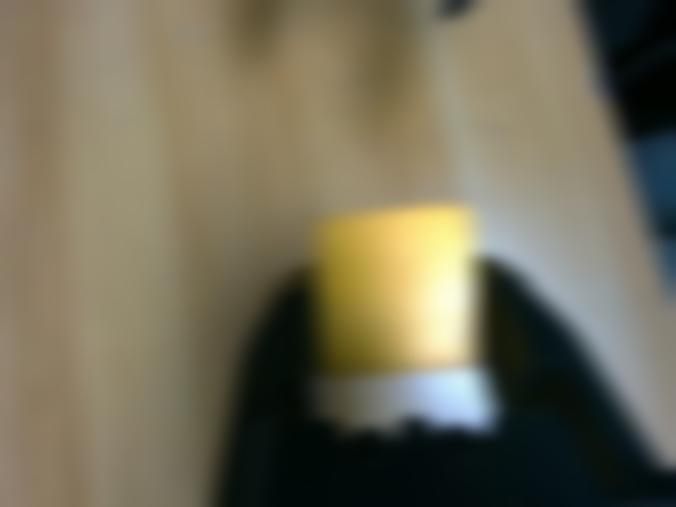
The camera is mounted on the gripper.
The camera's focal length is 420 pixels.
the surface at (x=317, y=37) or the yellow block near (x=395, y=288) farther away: The surface at (x=317, y=37)
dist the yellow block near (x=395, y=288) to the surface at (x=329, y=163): 146mm
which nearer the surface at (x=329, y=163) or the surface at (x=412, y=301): The surface at (x=412, y=301)
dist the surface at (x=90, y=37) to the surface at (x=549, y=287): 303mm
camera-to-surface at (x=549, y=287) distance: 216mm
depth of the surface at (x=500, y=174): 228mm
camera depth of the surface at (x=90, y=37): 252mm
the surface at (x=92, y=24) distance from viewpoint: 254mm
